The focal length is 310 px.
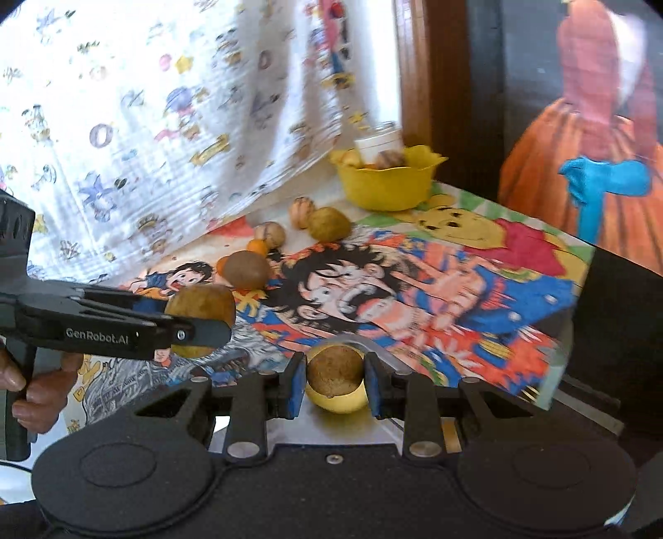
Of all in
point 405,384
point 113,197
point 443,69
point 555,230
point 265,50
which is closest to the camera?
point 405,384

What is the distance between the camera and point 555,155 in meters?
0.565

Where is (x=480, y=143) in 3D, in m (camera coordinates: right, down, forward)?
(0.391, -0.383, 0.704)

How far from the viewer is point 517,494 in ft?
0.125

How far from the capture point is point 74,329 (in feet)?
0.362

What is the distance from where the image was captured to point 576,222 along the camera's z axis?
0.603 metres

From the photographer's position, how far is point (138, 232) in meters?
0.380

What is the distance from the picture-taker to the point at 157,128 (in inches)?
13.22

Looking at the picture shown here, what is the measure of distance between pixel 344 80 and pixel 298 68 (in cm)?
12.6

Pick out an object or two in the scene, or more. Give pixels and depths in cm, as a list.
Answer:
- yellow bowl (385,187): 49.9 cm
- cartoon-print tablecloth (477,290): 34.3 cm
- printed curtain (145,125): 32.3 cm

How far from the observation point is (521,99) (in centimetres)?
55.5

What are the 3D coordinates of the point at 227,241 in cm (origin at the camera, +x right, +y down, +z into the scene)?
(-18.7, -7.8, 51.4)

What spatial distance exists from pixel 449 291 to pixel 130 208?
0.441 meters

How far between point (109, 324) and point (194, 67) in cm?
39.5

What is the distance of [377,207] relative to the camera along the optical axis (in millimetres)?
544

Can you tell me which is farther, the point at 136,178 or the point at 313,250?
the point at 313,250

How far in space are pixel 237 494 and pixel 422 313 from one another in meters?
0.317

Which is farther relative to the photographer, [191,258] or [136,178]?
[191,258]
